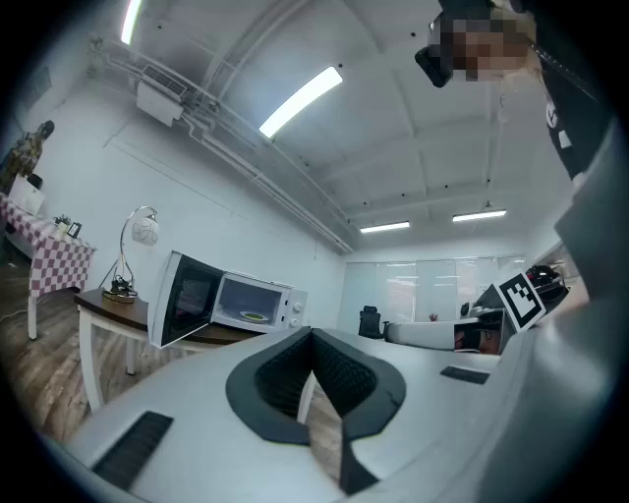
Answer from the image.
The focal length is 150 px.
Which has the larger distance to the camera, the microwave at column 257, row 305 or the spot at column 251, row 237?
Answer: The spot at column 251, row 237 is more distant.
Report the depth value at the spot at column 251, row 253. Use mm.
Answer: Depth: 2729 mm.
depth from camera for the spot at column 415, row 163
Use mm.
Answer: Estimated at 2440 mm.
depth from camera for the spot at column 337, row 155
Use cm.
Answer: I'd say 276.7 cm.
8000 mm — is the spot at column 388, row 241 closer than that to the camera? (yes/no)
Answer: Yes.
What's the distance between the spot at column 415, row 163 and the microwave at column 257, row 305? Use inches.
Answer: Estimated: 141.5 in.
